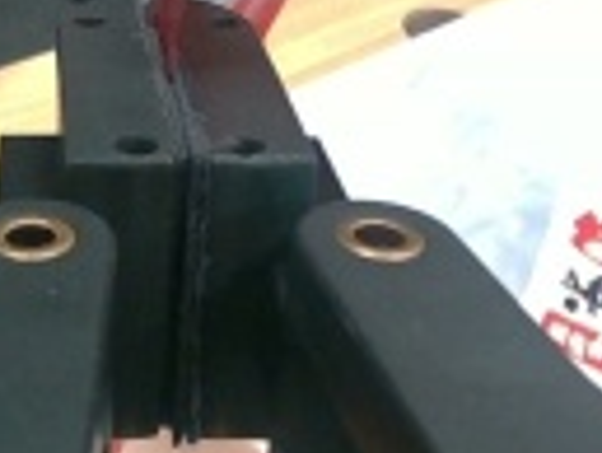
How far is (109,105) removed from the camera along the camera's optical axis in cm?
9.4

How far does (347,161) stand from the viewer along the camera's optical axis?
15.64 inches

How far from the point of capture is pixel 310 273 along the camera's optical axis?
78mm

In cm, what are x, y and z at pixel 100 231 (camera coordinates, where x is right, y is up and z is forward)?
(-1.6, 0.0, 7.7)

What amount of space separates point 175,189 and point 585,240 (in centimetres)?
28.2

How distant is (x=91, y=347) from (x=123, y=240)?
23 millimetres

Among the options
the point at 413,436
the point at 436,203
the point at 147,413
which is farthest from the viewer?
the point at 436,203

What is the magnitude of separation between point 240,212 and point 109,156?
1.2 cm

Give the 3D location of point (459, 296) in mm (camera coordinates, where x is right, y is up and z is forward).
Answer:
(11, -5, 76)

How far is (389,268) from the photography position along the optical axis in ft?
0.256

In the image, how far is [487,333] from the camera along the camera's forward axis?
72mm

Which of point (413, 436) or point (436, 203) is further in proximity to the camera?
point (436, 203)

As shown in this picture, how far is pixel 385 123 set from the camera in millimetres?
421

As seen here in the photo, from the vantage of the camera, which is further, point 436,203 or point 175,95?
point 436,203

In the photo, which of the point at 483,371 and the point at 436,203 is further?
the point at 436,203

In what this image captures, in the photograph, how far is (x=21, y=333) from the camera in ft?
0.215

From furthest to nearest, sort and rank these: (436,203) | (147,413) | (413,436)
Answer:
(436,203) > (147,413) > (413,436)

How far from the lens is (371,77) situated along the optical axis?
1.467 ft

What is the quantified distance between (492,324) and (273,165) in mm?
24

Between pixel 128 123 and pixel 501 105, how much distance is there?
0.376 meters

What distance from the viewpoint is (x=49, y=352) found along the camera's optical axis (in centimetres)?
6.5

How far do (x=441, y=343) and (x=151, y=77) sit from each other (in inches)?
1.76

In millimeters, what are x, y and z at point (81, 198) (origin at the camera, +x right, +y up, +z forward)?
(-19, 2, 86)
